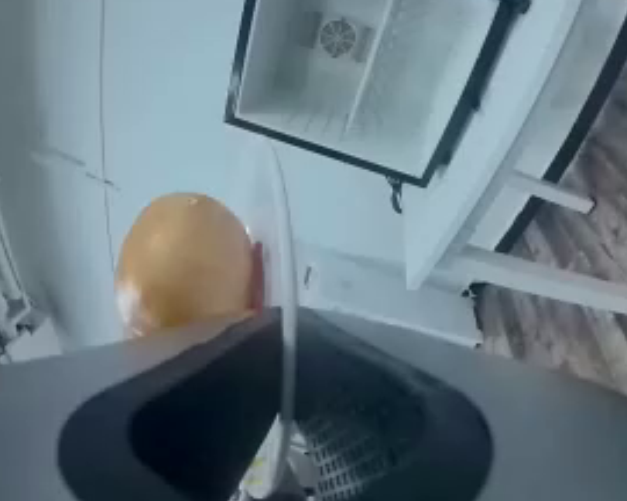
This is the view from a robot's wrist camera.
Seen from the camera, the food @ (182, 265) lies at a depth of 149 millimetres.
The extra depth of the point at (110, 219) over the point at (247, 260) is 1798 millimetres.
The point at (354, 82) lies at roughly 783 millimetres from the camera.
